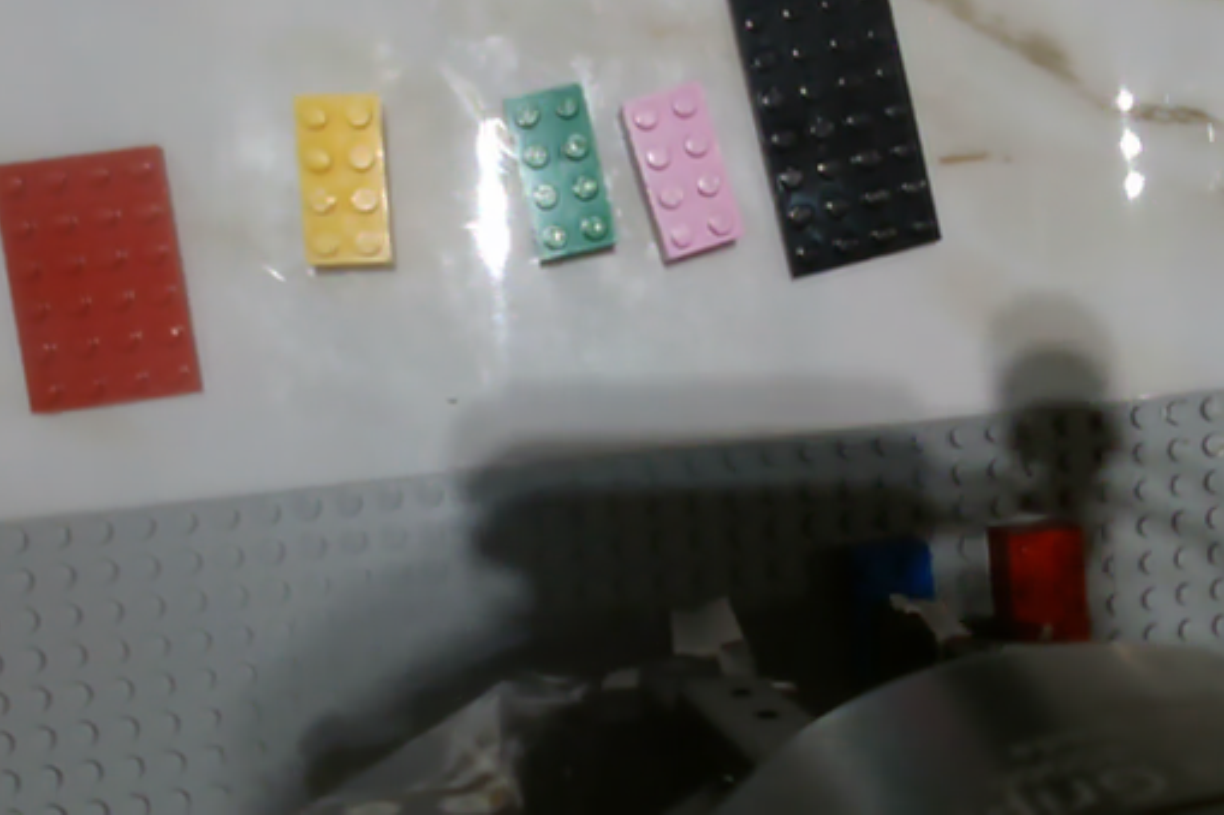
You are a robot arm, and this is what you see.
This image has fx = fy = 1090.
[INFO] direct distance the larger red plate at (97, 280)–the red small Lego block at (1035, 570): 7.7 inches.
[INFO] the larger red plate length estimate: 1.9 inches.
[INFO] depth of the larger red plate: 8.3 inches.
